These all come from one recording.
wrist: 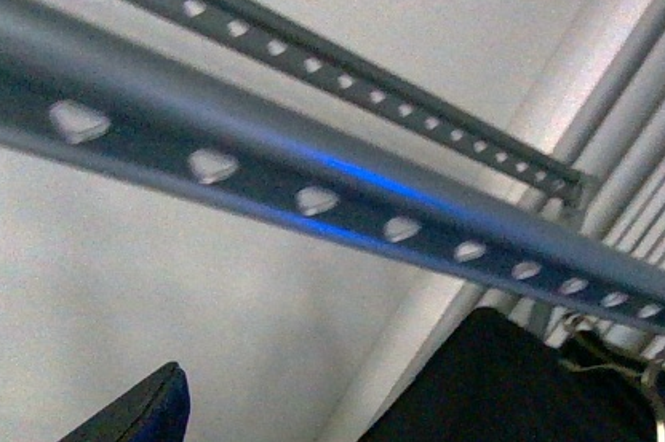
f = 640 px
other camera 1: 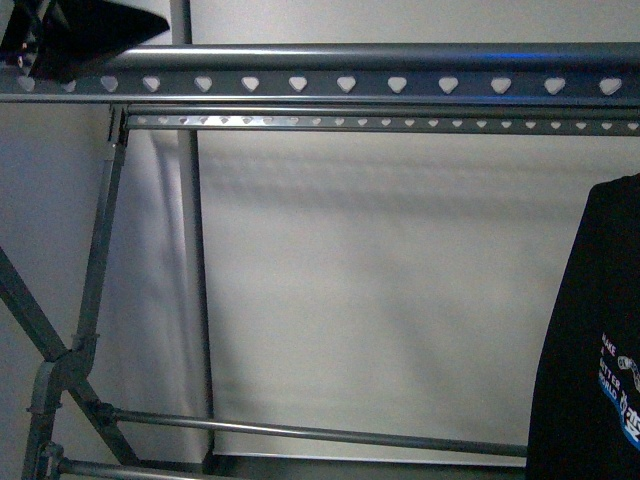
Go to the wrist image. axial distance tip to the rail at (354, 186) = 183 mm
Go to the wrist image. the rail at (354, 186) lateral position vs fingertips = 21 mm left
